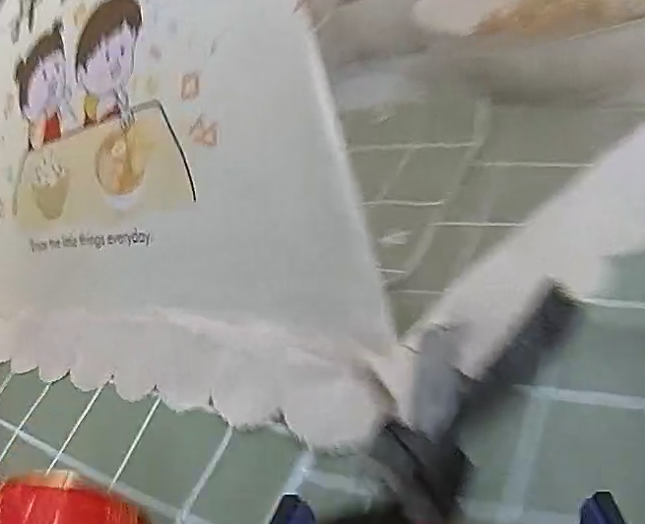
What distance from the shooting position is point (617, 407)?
18.2 cm

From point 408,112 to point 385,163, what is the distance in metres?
0.05

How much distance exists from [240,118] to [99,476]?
0.17m

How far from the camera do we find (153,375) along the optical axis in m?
0.28

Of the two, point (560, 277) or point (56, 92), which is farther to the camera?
point (56, 92)

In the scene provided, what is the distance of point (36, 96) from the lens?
31.8 centimetres

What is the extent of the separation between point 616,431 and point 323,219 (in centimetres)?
12.9

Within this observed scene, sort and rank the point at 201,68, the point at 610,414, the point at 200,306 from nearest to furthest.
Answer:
the point at 610,414, the point at 201,68, the point at 200,306

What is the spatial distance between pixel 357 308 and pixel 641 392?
109 mm

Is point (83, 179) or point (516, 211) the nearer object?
point (516, 211)

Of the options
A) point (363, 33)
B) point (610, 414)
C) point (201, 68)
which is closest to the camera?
point (610, 414)

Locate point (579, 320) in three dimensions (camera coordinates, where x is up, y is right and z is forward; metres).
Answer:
(-0.021, 0.097, 0.215)

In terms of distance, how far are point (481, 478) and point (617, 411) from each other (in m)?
0.05

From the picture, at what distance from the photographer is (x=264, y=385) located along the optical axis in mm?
244

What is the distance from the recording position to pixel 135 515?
0.622 ft

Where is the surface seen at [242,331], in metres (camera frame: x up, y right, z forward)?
(-0.029, -0.035, 0.260)

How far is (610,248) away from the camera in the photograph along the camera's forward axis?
0.23m

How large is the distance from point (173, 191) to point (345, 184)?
88 millimetres

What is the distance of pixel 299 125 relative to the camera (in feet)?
0.74

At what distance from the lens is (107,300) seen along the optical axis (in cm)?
30.9

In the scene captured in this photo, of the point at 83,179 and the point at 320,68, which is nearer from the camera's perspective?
the point at 320,68

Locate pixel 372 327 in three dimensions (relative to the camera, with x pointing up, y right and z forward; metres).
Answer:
(-0.025, 0.019, 0.230)

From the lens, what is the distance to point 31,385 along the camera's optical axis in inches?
13.07
